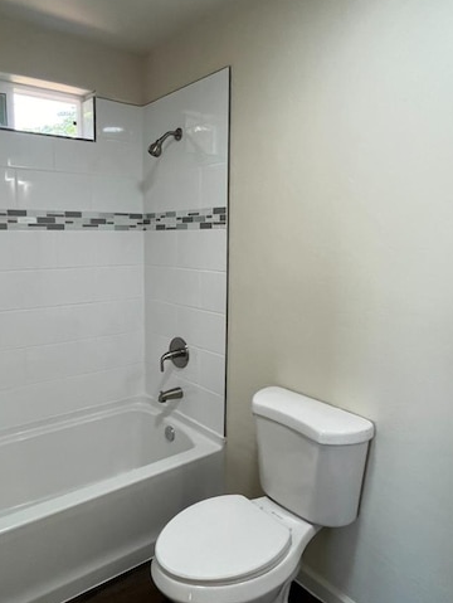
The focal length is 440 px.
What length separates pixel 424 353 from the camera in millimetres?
1409

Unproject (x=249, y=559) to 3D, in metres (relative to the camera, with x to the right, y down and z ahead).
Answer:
(0.06, 0.75, 1.32)

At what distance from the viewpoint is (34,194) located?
6.60 feet

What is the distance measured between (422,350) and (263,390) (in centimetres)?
60

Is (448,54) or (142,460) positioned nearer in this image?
(448,54)

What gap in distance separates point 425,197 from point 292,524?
3.70 feet

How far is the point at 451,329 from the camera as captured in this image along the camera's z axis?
1351 millimetres

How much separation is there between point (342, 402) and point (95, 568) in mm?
1156

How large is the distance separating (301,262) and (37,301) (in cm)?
127

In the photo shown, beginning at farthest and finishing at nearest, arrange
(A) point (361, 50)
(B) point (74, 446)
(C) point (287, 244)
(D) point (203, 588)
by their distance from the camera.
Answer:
(B) point (74, 446) > (C) point (287, 244) > (A) point (361, 50) > (D) point (203, 588)

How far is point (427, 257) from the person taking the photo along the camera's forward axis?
4.52 ft

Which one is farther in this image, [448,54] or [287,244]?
[287,244]

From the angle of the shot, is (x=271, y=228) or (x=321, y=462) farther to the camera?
(x=271, y=228)

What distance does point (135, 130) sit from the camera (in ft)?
7.66

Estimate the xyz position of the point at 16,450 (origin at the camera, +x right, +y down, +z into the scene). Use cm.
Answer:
(-101, 71, 200)

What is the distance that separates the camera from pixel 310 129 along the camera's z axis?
5.33 ft

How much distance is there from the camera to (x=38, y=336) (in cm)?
210

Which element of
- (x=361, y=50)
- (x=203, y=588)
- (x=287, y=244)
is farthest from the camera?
(x=287, y=244)

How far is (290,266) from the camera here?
5.69ft

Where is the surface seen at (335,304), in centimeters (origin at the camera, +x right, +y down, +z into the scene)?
(36, 1, 161)

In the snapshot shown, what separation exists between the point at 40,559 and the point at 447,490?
53.6 inches

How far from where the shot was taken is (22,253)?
200cm

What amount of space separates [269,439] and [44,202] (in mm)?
1484
